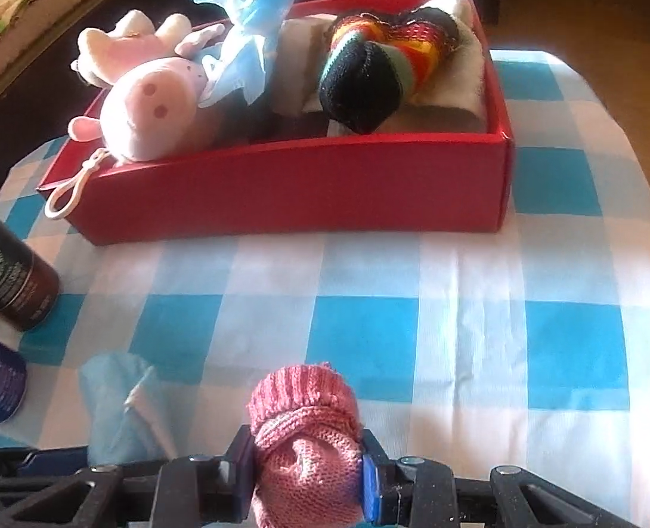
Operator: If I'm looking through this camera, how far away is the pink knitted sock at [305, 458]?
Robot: 4.2 inches
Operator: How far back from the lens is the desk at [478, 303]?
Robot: 8.4 inches
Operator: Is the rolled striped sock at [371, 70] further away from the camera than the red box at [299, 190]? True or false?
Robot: false
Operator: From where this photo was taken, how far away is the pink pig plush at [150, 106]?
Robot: 7.4 inches
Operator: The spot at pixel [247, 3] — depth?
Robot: 8.5 inches
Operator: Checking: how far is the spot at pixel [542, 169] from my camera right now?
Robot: 9.9 inches
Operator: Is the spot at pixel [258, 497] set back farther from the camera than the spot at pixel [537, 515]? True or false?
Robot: true
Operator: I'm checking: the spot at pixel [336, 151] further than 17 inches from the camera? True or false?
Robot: false
